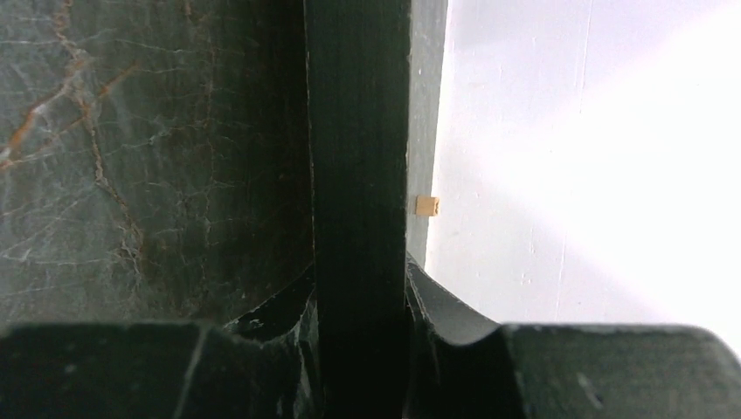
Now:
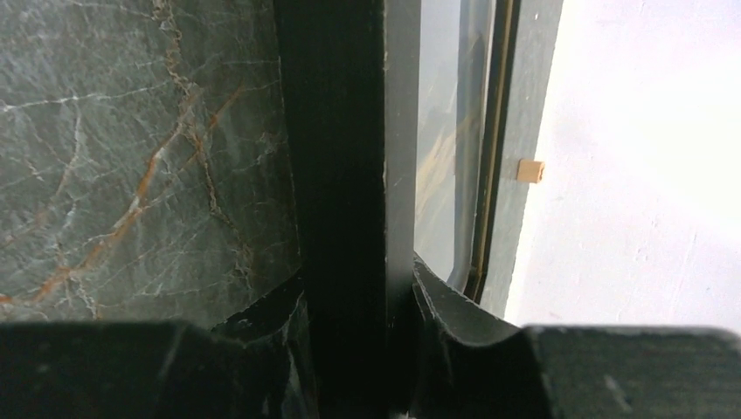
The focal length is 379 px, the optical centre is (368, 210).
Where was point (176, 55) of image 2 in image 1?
[64, 19]
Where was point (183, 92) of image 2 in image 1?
[70, 56]
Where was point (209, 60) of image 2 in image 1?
[101, 33]
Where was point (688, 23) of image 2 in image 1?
[535, 87]
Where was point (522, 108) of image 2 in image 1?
[415, 149]
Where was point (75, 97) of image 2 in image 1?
out of view
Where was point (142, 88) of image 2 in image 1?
[24, 41]
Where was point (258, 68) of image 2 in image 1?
[153, 53]
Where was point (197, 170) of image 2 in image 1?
[82, 136]
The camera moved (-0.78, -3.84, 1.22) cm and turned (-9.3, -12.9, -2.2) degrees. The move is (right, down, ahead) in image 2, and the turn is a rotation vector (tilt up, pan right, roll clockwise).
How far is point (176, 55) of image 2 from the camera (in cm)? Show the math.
Match in image 1: (64, 19)
Lens distortion: small
Corrected for the turn = (64, 19) rotated by (9.3, 12.9, 2.2) degrees = (172, -41)
Disparity in y = -41 - 55 = -96 px
Pixels from centre = -41 - 210 = -251 px
Depth = (focal length * move down - pixels from centre * move ahead) / disparity = (379 * (-3.84) - (-251) * 1.22) / (-96) = (-1455.36 - (-306.22)) / (-96) = -1149.14 / (-96) = 12.0 cm
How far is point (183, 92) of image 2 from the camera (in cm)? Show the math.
Match in image 1: (70, 56)
Lens distortion: small
Corrected for the turn = (70, 56) rotated by (9.3, 12.9, 2.2) degrees = (179, -3)
Disparity in y = -3 - 92 = -95 px
Pixels from centre = -3 - 210 = -213 px
Depth = (focal length * move down - pixels from centre * move ahead) / disparity = (379 * (-3.84) - (-213) * 1.22) / (-95) = (-1455.36 - (-259.86)) / (-95) = -1195.5 / (-95) = 12.6 cm
